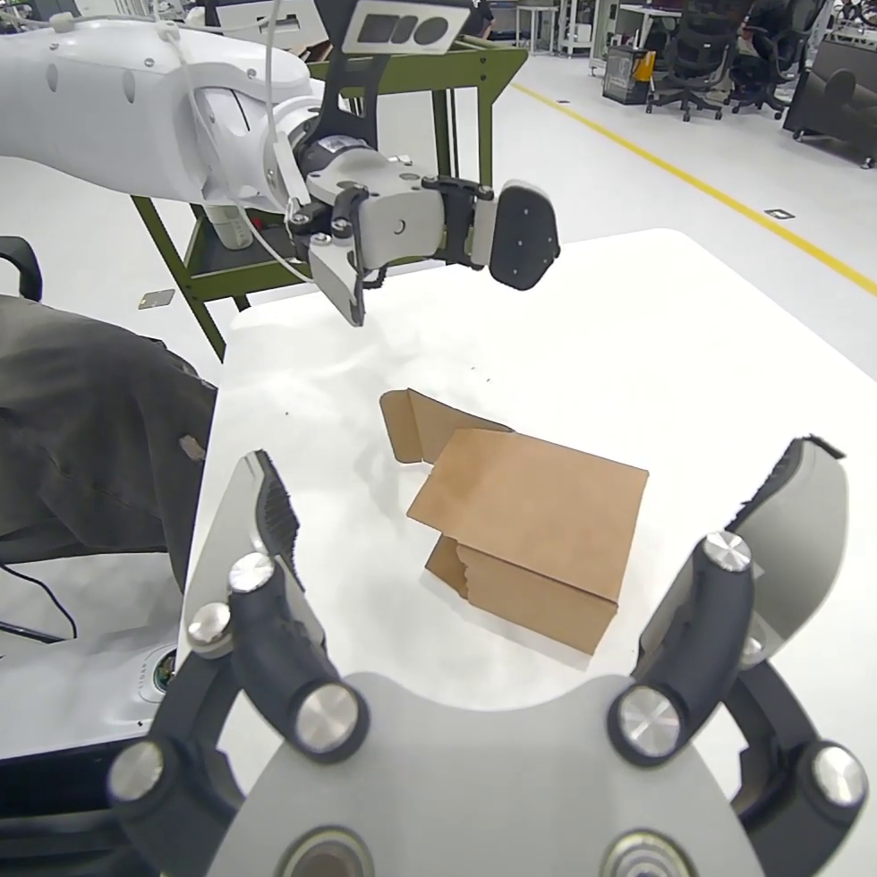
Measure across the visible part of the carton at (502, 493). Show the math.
True size ≈ 10.6 cm
Endpoints: (466, 599), (523, 435)
Apparent size = √((523 − 466)² + (599 − 435)²) = 174 px
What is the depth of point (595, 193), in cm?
237.7
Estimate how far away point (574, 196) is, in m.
2.365
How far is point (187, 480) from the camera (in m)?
0.489
